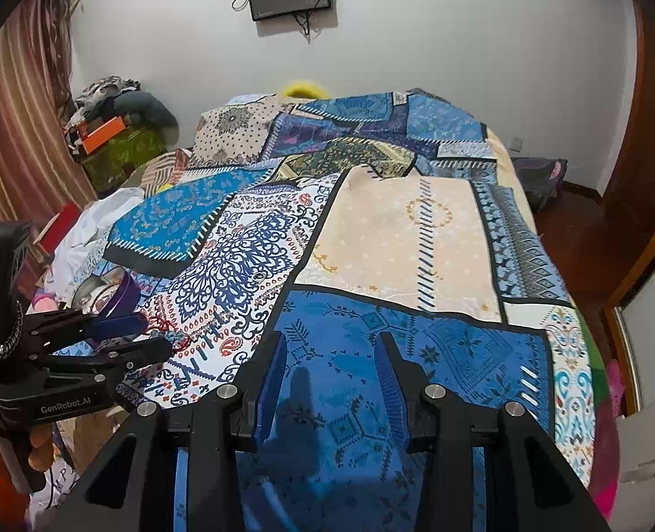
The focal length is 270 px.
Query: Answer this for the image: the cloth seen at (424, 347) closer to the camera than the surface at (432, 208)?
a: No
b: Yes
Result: b
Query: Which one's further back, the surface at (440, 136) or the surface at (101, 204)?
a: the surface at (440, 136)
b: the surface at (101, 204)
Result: b
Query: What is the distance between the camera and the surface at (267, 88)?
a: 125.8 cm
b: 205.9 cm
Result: a
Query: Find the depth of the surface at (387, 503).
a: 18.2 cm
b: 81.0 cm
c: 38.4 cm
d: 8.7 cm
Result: d
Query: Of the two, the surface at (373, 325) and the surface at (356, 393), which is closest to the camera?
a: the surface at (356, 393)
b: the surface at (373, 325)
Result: a
